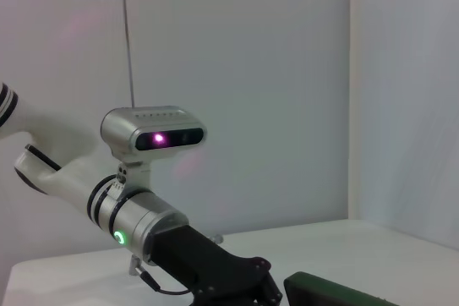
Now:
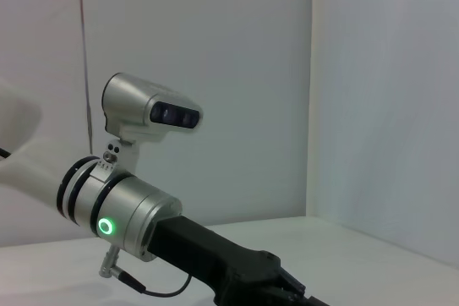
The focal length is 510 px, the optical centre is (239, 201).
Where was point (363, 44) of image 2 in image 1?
[404, 44]
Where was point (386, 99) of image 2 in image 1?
[431, 98]
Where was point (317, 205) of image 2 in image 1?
[360, 208]
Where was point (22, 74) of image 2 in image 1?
[72, 89]
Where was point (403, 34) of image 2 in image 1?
[447, 32]
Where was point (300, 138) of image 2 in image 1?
[341, 141]
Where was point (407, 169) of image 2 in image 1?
[455, 168]
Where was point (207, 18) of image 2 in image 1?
[247, 26]
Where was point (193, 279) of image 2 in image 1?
hidden
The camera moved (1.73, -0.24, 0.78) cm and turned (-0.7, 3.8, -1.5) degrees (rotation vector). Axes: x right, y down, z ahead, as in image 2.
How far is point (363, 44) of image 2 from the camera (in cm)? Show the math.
In image 1: (404, 44)
Lens distortion: small
Corrected for the turn = (404, 44) rotated by (0.7, -3.8, 1.5) degrees = (372, 44)
Shift in x = 372 - 363 = 9 px, too small to triangulate
Depth ~ 82.6 cm
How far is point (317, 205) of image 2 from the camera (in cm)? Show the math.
In image 1: (360, 208)
Lens distortion: small
Corrected for the turn = (360, 208) rotated by (0.7, -3.8, 1.5) degrees = (325, 204)
Shift in x = 325 - 317 = 8 px, too small to triangulate
Depth ~ 100.1 cm
